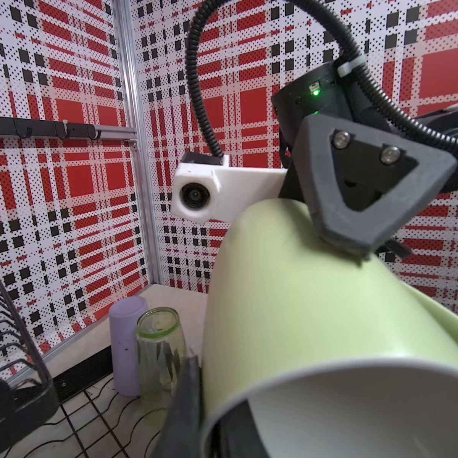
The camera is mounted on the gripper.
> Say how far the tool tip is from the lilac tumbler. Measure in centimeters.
36.5 cm from the fingertips.
